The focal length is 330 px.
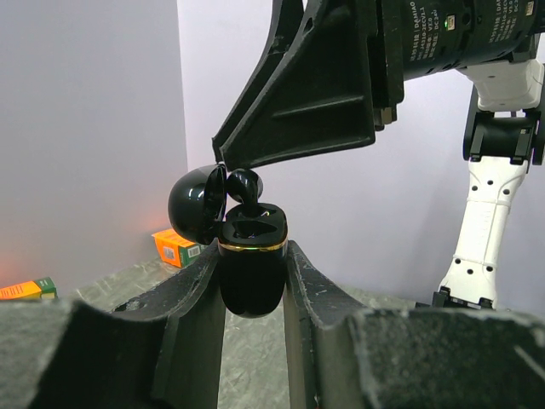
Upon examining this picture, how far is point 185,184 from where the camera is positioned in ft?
0.336

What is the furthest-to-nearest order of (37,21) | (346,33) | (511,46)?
(37,21) > (511,46) > (346,33)

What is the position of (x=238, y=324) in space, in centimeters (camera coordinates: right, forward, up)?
(-6.3, 64.0, -22.6)

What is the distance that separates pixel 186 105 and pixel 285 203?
41.5 centimetres

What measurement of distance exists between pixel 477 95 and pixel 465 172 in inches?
9.29

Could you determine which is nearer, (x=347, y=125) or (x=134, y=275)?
(x=347, y=125)

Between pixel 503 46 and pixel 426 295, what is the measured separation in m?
0.643

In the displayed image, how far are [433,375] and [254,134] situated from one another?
155 mm

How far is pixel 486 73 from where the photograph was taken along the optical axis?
0.325 metres

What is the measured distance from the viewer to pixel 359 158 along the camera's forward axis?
0.744 m

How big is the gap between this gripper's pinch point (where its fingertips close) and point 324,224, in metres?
0.694

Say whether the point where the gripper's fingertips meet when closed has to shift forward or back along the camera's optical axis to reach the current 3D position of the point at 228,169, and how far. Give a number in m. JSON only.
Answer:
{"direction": "forward", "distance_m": 0.027}

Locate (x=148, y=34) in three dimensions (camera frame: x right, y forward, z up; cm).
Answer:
(-31.3, 84.3, 43.9)

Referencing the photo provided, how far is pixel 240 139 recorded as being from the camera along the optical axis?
17.3cm

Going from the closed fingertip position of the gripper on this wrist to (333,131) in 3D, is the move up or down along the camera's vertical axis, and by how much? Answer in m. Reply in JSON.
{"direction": "up", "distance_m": 0.058}

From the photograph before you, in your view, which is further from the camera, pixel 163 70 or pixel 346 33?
pixel 163 70

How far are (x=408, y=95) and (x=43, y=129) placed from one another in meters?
0.746

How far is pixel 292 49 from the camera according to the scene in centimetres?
16.5

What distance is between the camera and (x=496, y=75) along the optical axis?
32.8cm

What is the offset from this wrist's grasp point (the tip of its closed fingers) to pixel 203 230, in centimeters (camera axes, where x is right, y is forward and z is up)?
(-1.5, -4.8, 1.0)

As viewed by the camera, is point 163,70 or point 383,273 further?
point 163,70

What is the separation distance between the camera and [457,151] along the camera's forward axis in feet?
2.110

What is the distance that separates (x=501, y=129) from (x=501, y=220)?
11.8 centimetres

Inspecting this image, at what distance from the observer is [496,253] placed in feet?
1.349

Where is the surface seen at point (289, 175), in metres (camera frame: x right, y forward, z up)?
(0.047, 0.846, 0.080)

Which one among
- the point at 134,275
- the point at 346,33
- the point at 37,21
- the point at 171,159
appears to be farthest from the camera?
the point at 171,159

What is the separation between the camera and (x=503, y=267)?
2.159 feet
